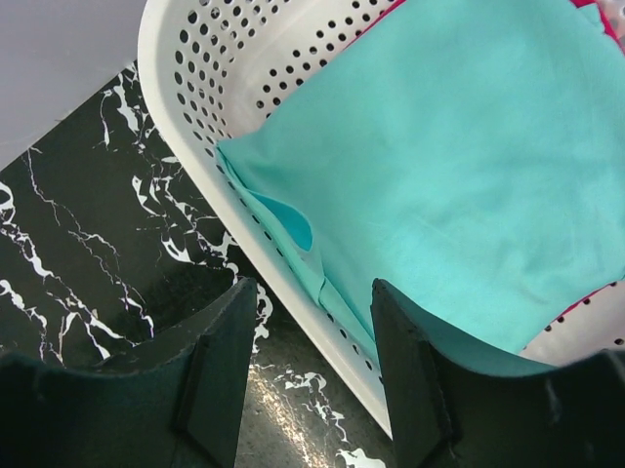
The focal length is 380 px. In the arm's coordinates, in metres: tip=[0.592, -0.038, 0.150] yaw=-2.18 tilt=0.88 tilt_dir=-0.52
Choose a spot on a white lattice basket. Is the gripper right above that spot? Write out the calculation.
White lattice basket: at (222, 60)
Spot straight below the gripper: (323, 276)
Error right in the image ≈ -0.070 m
Error up in the image ≈ 0.137 m
Image right, in the arm's axes = (cos(yaw), sin(yaw)) = (cos(-2.18), sin(-2.18)) = (-0.572, -0.820)
Image up, in the arm's axes = (-sin(yaw), cos(yaw)) = (0.820, -0.572)
Move = error right × image right + error up × image up = -0.070 × (-0.572, -0.820) + 0.137 × (0.820, -0.572) = (0.152, -0.021) m
New position = tip + move = (0.592, -0.038) + (0.152, -0.021) = (0.744, -0.059) m
Distance to move = √(0.152² + (-0.021)²) = 0.153 m
Lined up (within 0.02 m)? 0.153 ≥ 0.02, so no
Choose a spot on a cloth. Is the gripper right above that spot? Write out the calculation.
Cloth: at (445, 165)
Spot straight below the gripper: (323, 276)
Error right in the image ≈ 0.072 m
Error up in the image ≈ 0.064 m
Image right, in the arm's axes = (cos(yaw), sin(yaw)) = (cos(-2.18), sin(-2.18)) = (-0.572, -0.820)
Image up, in the arm's axes = (-sin(yaw), cos(yaw)) = (0.820, -0.572)
Move = error right × image right + error up × image up = 0.072 × (-0.572, -0.820) + 0.064 × (0.820, -0.572) = (0.011, -0.096) m
New position = tip + move = (0.592, -0.038) + (0.011, -0.096) = (0.603, -0.134) m
Distance to move = √(0.011² + (-0.096)²) = 0.097 m
Lined up (within 0.02 m)? 0.097 ≥ 0.02, so no
